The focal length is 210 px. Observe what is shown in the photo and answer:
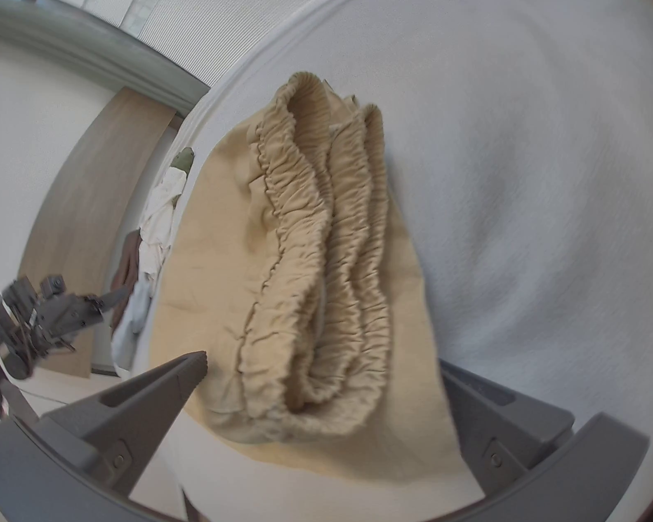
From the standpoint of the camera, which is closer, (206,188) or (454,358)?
(454,358)

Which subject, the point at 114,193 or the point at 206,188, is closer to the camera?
the point at 206,188

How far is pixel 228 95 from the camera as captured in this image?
42.2 cm

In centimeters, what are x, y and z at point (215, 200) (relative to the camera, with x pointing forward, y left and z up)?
(16.0, 9.2, 5.0)

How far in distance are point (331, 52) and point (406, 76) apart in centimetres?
14.4

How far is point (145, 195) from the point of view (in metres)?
0.830

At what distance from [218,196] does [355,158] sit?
0.124 metres

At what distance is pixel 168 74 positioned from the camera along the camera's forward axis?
2.377 ft

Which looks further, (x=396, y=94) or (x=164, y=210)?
(x=164, y=210)

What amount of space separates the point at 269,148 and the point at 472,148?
0.315ft

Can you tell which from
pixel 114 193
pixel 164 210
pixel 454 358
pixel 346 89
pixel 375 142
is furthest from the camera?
pixel 114 193

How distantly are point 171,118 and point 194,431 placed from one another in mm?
1526

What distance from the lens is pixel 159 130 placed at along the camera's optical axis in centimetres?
87.6

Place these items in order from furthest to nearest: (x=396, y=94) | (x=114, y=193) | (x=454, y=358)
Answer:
(x=114, y=193) > (x=396, y=94) > (x=454, y=358)

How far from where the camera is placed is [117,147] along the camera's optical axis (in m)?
0.687

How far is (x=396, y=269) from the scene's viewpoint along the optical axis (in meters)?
0.091

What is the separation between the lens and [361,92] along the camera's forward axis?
0.136 meters

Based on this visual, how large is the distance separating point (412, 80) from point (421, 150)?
6.4 centimetres

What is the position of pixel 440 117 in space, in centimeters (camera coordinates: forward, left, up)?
(9.5, -6.3, 7.6)

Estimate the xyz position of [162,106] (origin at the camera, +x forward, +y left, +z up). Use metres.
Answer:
(0.884, 0.984, 0.943)

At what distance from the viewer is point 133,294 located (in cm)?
35.7

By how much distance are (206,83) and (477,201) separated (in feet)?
5.072

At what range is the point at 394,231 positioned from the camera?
9.5 centimetres
